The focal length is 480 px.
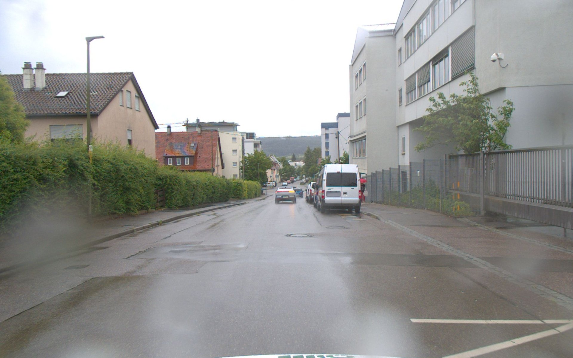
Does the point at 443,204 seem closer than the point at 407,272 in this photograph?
No

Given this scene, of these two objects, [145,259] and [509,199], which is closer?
[145,259]

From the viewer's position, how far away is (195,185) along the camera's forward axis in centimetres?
3267

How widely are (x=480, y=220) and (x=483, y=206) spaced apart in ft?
3.51

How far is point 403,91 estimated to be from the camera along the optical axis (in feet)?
135

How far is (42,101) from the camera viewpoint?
29.3 meters

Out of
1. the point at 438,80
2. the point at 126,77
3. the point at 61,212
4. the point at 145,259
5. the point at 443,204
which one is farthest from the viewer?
the point at 126,77

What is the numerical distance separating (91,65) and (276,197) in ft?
94.0

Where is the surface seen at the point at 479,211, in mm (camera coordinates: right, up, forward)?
(7066, -1278, 18056)

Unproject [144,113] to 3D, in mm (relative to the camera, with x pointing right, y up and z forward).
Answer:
(-11142, 4505, 36598)

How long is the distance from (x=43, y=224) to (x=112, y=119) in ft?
56.3

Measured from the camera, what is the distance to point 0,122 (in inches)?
541

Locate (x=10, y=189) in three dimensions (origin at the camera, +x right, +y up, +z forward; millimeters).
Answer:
(-6904, -310, 11838)

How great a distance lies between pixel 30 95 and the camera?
30140mm

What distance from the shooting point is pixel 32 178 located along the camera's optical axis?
12.6m

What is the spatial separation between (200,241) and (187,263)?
394 cm

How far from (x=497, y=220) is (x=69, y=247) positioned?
13052mm

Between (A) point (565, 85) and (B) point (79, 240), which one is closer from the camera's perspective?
(B) point (79, 240)

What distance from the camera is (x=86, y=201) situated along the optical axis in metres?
16.3

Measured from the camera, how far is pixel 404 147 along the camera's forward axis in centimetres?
4468

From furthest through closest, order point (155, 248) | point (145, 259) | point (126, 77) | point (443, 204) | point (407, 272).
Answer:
point (126, 77), point (443, 204), point (155, 248), point (145, 259), point (407, 272)

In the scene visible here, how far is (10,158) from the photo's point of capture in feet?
38.7

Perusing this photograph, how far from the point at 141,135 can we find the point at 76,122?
7.88 m
